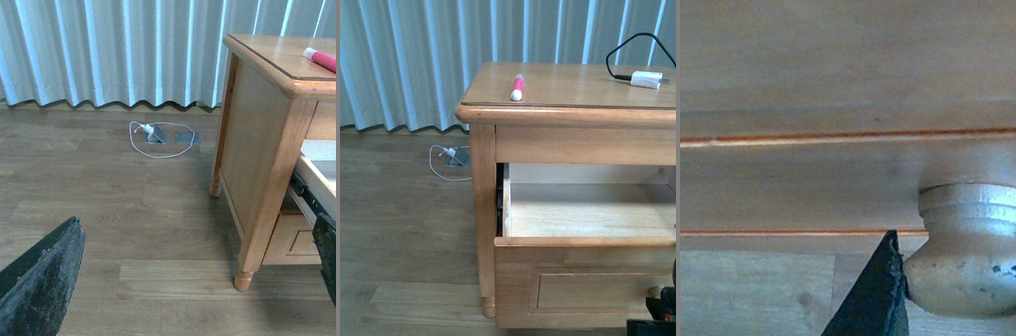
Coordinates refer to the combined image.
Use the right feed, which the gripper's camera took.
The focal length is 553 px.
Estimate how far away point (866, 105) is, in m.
0.061
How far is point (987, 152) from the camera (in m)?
0.073
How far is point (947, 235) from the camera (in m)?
0.086
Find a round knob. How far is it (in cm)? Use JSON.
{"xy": [973, 268], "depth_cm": 8.4}
